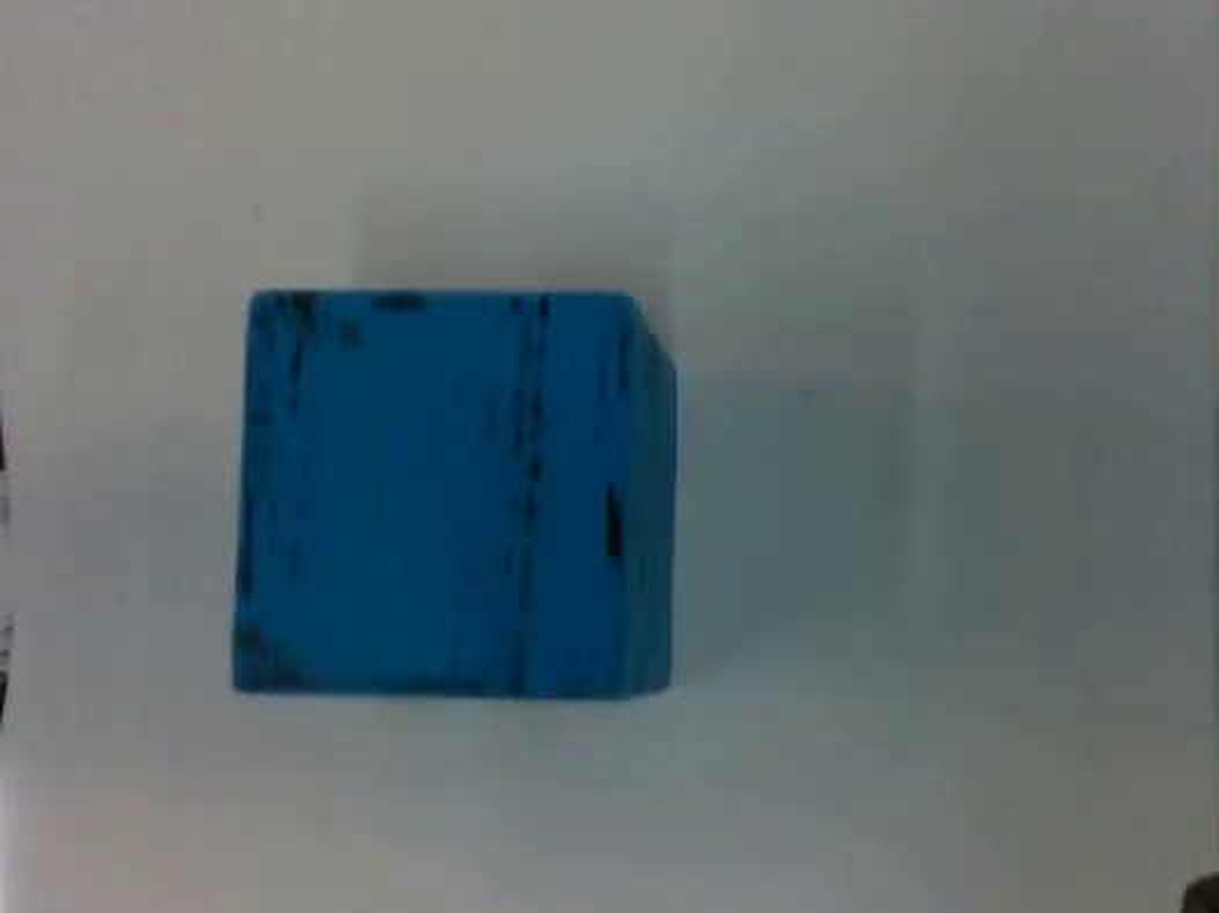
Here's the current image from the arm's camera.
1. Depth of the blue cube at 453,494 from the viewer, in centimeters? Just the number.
17.5
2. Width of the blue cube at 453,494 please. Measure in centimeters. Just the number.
6.4
